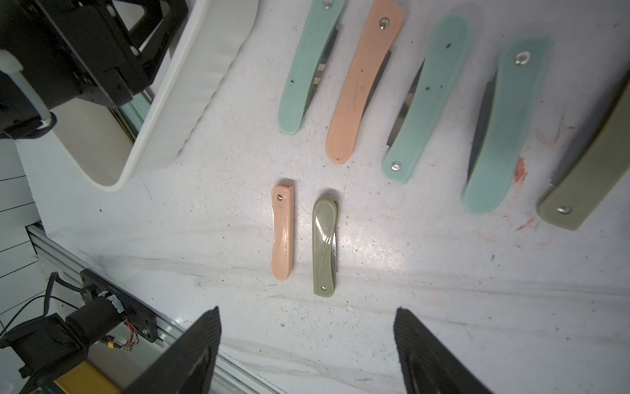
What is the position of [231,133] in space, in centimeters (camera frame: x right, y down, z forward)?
(-7.2, -5.8, 21.6)

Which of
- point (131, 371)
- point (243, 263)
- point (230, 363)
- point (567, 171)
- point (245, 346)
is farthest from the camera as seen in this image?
point (131, 371)

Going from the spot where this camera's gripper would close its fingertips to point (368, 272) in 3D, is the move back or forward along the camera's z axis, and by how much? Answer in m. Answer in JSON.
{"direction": "forward", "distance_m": 0.107}

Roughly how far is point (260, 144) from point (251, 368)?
0.31m

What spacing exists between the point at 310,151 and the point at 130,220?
1.014 ft

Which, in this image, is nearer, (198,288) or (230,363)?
(198,288)

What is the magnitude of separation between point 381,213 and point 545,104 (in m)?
0.11

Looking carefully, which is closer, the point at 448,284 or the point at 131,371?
the point at 448,284

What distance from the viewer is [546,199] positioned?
0.441ft

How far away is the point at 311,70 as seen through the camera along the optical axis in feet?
0.53

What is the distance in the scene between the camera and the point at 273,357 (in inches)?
11.72

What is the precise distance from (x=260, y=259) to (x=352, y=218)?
0.12 metres

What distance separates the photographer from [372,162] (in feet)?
0.57

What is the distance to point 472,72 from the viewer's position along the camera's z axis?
5.31 inches

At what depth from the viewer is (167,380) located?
0.06m

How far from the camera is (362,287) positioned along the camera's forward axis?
21.1 centimetres

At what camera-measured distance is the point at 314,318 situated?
9.75 inches

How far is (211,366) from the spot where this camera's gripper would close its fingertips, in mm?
41

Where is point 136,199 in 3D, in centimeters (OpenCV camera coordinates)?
(-23.7, 0.3, 30.9)

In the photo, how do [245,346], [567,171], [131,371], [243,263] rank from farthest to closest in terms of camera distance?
[131,371] → [245,346] → [243,263] → [567,171]

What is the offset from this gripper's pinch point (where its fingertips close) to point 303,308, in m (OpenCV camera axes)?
(-0.003, 0.067, 0.154)

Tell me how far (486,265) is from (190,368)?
195 mm

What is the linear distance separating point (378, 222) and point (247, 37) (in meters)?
0.18

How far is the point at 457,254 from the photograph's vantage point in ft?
0.56

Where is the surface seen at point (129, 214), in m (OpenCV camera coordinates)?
(-0.262, 0.024, 0.328)

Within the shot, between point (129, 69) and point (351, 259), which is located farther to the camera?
point (351, 259)

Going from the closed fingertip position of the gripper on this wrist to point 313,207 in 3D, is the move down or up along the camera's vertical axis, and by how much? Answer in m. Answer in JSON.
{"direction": "up", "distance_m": 0.042}
